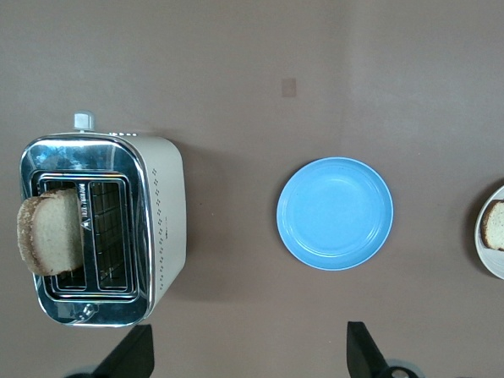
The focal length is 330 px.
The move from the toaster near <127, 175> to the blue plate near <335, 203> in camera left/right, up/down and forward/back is 11.0 in right, 1.2 in down and 7.3 in forward.
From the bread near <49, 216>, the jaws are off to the right as seen in the photo.
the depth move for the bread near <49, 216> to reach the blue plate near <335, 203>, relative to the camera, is farther
